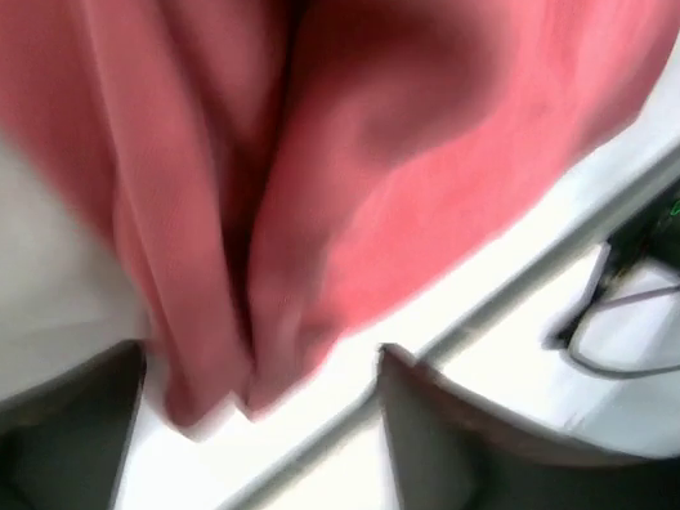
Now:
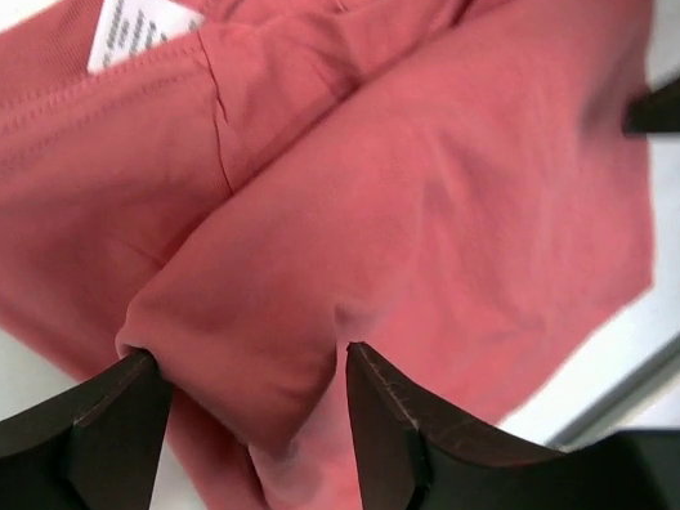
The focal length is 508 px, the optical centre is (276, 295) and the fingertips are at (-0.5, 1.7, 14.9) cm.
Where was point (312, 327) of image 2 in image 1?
out of view
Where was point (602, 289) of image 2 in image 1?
[602, 105]
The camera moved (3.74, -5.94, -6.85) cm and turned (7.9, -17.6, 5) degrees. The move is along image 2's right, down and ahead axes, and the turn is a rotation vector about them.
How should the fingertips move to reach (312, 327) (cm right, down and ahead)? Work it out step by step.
Match in image 1: out of view, so can't triangulate
Depth ≈ 15.3 cm
Right of the camera = (x - centre x) * depth / focal length = (312 - 276) * 15.3 / 508 = 1.1 cm
Down from the camera = (y - centre y) * depth / focal length = (327 - 295) * 15.3 / 508 = 1.0 cm
Offset = (right, down, depth) - fingertips = (1.1, 1.0, 15.3) - (-0.5, 1.7, 14.9) = (1.6, -0.7, 0.4) cm
Between the fingers? maybe
